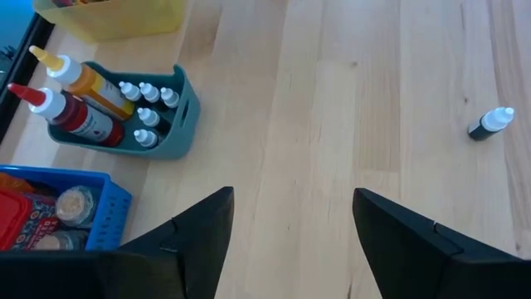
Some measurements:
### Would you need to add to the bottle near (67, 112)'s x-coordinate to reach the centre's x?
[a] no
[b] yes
[b] yes

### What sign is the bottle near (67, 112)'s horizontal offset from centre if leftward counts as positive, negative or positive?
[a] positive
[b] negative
[a] positive

